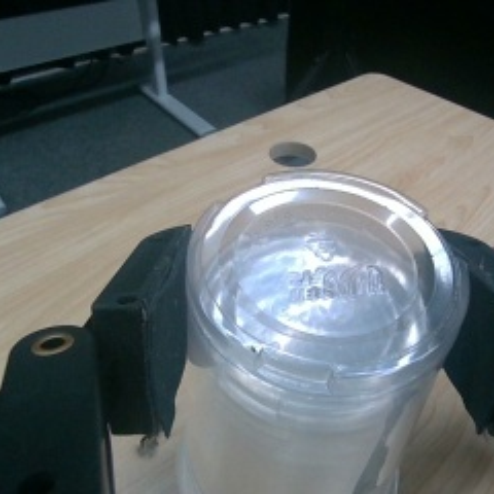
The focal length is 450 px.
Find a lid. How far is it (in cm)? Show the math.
Location: (326, 280)
Edges: (188, 278), (466, 278)
Size in pixels = 466 - 188 = 278 px
Real size ≈ 5.4 cm
Depth = focal length · real size / size in pixels = 450 · 5.4 / 278 = 8.7 cm
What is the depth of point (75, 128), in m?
1.640
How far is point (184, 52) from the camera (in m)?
2.217
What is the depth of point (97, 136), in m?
1.598
